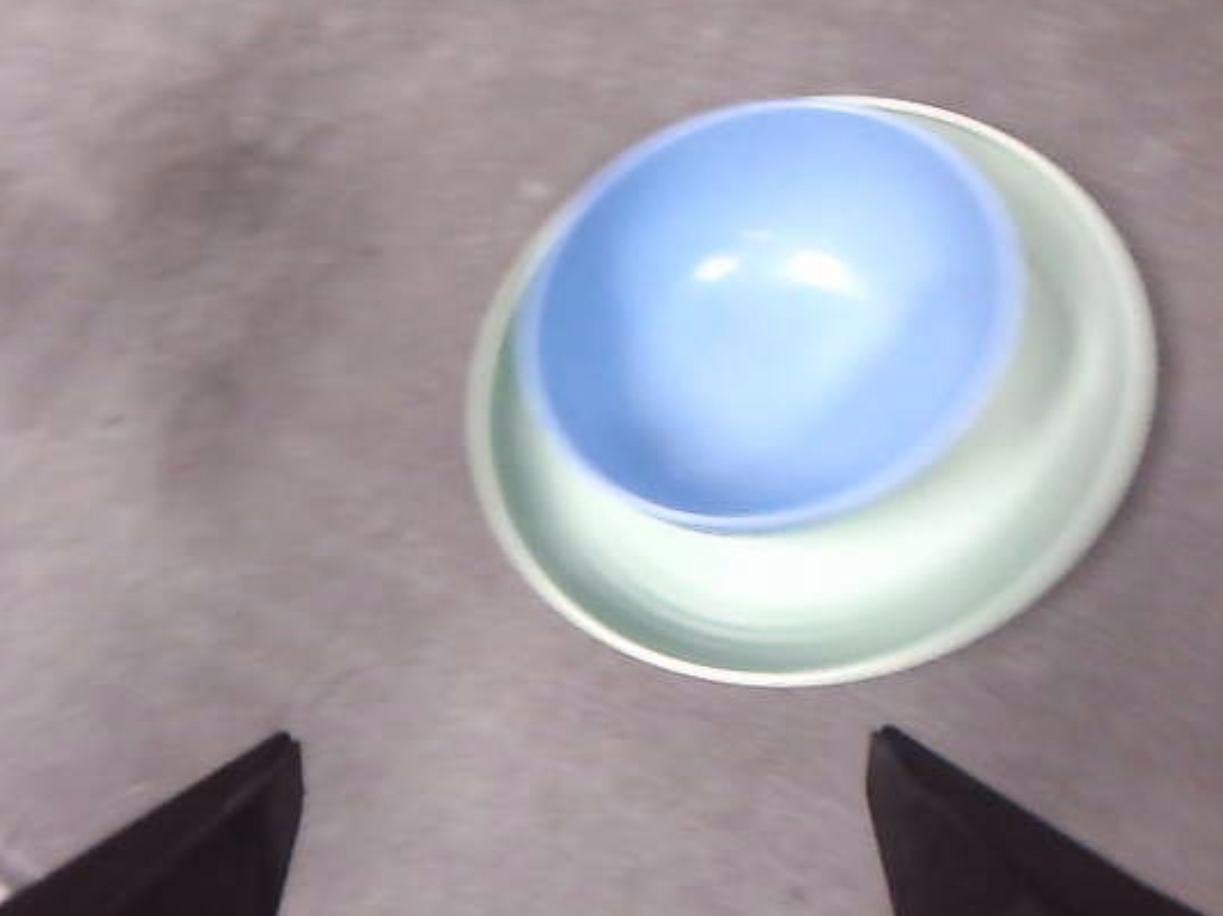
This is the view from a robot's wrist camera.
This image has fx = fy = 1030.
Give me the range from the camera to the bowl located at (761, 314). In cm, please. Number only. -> 36.0
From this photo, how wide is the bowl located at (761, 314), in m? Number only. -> 0.136
